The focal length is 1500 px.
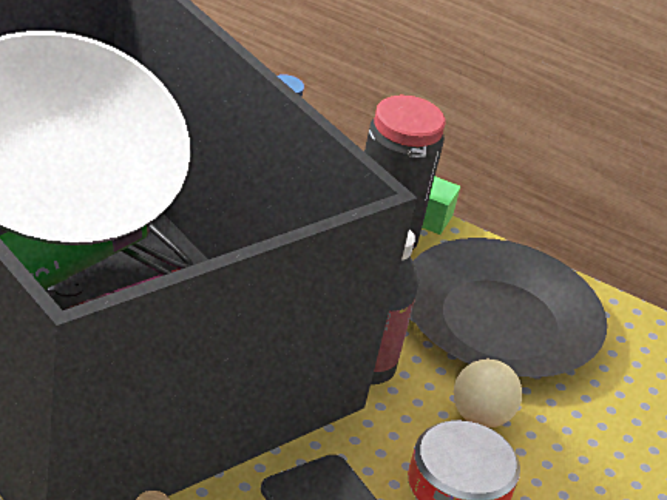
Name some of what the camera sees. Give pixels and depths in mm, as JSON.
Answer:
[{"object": "can", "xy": [463, 471], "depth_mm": 1154}]

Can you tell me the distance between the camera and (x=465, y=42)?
1.638 metres

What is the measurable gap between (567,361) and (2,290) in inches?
20.83

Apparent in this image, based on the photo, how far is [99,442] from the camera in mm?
1037

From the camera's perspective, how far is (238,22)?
1.769m

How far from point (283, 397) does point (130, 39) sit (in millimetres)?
385

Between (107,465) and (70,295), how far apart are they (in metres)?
0.259

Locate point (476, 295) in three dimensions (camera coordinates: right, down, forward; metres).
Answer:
(0.131, 0.042, 1.374)

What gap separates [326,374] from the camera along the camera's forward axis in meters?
1.172

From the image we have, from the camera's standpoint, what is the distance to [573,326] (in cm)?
135.3

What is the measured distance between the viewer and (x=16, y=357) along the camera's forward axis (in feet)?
3.295

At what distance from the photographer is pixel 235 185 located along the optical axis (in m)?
1.280

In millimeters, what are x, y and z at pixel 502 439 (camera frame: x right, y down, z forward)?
(135, 151, 1189)

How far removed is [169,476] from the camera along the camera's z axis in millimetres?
1117
